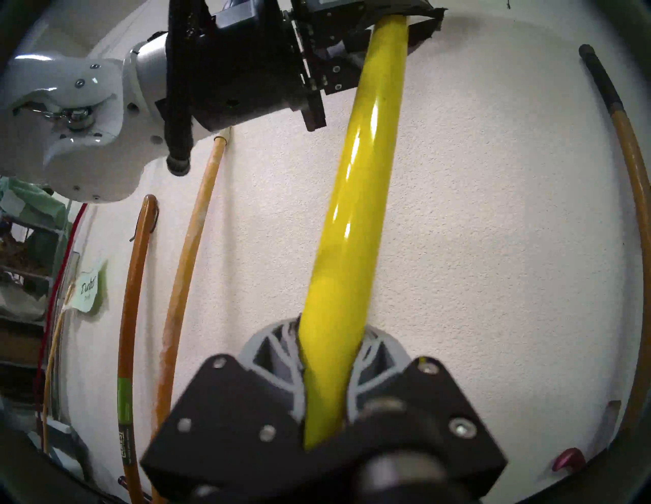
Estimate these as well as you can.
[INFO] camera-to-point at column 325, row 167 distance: 428mm
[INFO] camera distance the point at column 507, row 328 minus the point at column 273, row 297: -114mm
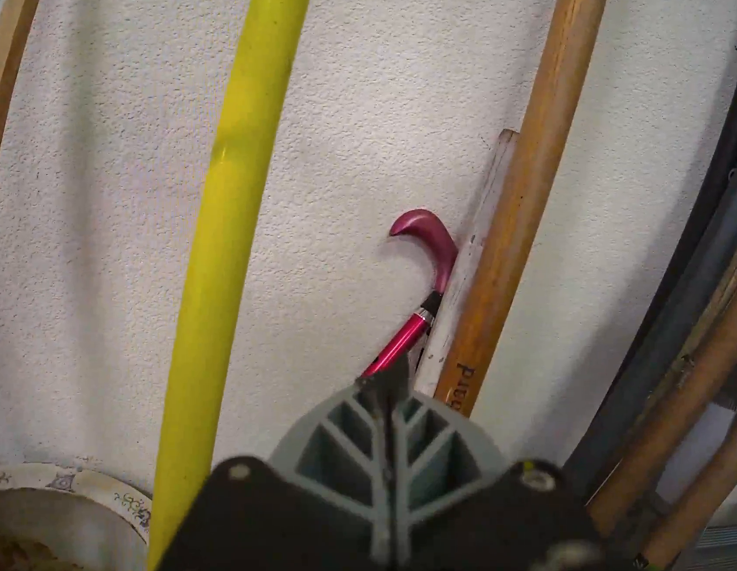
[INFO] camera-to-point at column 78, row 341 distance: 410mm
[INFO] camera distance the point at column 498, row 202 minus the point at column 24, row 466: -132mm
